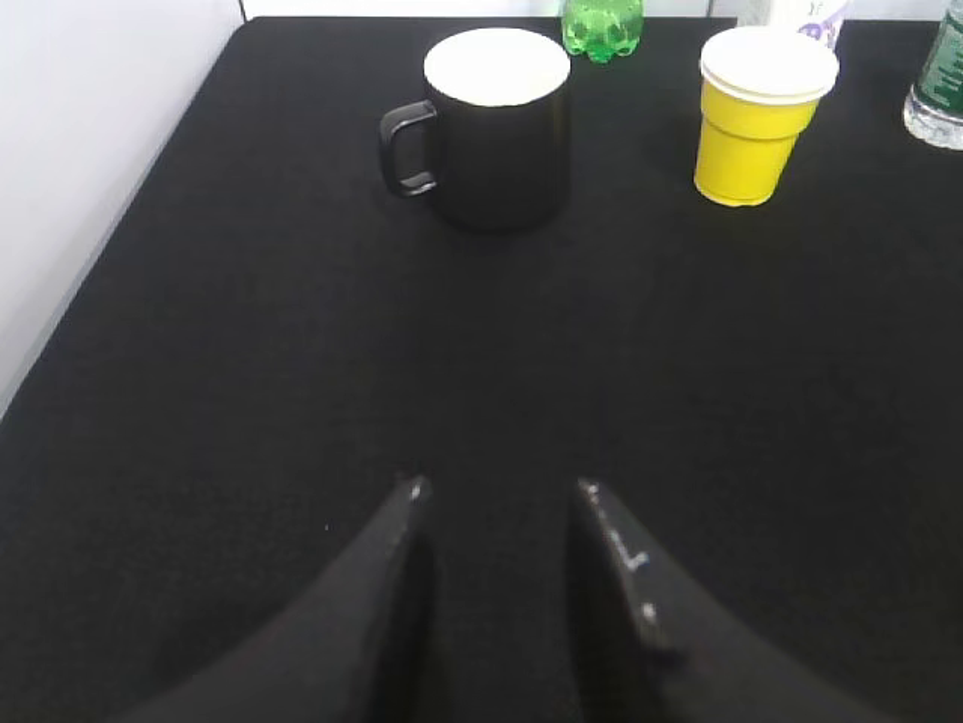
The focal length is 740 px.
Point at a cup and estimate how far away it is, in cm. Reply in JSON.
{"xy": [492, 112], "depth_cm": 37.6}
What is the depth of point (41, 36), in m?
0.408
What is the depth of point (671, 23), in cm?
59.2
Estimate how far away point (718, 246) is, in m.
0.412
